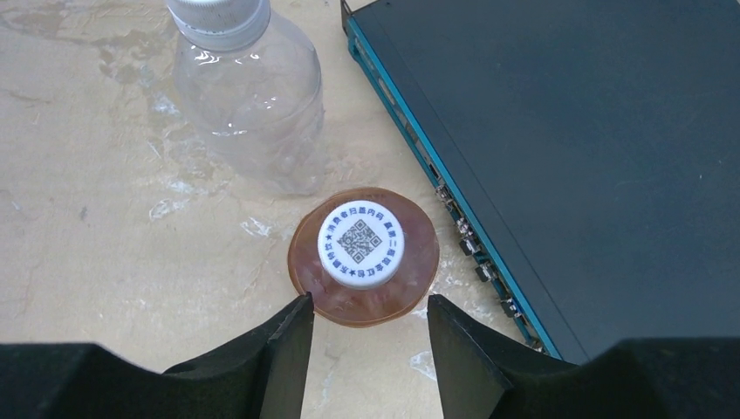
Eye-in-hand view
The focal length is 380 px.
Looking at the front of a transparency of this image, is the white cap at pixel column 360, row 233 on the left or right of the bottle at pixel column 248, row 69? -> Right
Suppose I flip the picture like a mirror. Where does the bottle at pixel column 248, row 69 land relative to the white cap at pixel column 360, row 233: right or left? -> Right
